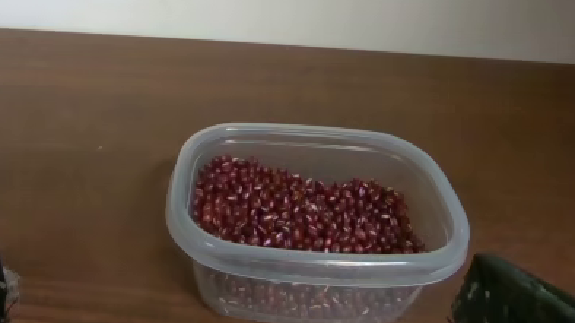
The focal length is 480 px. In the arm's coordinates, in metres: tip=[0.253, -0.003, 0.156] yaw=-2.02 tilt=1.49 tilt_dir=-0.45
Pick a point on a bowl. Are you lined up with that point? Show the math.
Bowl: pixel (282, 287)
Going straight down, the gripper lands: below the picture
Gap right in the picture ≈ 0.029 m
Gap up in the picture ≈ 0.099 m
Picture right, in the arm's axes = (cos(yaw), sin(yaw)) = (cos(-2.02), sin(-2.02)) = (-0.434, -0.901)
Picture up, in the arm's axes = (-sin(yaw), cos(yaw)) = (0.901, -0.434)
Move = gap right × picture right + gap up × picture up = 0.029 × (-0.434, -0.901) + 0.099 × (0.901, -0.434) = (0.077, -0.069) m
Goal = tip + move = (0.253, -0.003) + (0.077, -0.069) = (0.330, -0.072) m
Distance to move = √(0.077² + (-0.069)²) = 0.103 m
Lined up (within 0.02 m)? 0.103 ≥ 0.02, so no
